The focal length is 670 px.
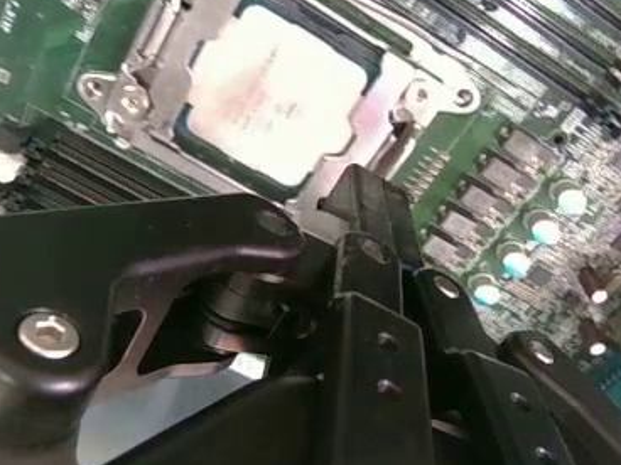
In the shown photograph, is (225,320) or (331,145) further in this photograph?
(331,145)

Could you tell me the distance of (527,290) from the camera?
9.04 inches

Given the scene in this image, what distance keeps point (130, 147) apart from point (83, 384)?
0.498 ft

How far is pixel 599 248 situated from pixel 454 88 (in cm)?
7.6

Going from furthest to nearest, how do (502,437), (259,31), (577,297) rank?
(577,297), (259,31), (502,437)

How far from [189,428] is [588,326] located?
0.19 metres

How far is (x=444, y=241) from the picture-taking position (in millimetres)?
214

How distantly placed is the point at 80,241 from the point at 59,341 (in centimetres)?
1.9

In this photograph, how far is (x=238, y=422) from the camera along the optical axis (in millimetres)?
77

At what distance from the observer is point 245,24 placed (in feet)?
0.60

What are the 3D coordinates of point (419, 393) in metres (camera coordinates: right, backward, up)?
(0.014, -0.085, -0.021)

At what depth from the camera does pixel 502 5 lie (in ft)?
0.60

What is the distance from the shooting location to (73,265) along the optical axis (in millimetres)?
81

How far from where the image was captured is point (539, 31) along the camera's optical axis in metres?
0.19

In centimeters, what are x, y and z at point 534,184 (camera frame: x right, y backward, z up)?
(7.1, -20.9, 1.5)

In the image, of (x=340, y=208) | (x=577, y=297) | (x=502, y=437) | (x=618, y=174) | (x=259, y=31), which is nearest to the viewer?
(x=502, y=437)

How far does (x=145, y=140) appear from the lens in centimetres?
20.8

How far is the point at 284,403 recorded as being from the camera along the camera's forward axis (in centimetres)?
8.2

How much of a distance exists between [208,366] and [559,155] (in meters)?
0.14

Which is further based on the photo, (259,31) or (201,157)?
(201,157)

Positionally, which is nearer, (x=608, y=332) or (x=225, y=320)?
(x=225, y=320)

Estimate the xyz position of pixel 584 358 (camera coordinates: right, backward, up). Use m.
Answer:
(0.101, -0.242, -0.046)

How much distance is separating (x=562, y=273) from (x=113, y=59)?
0.526 ft
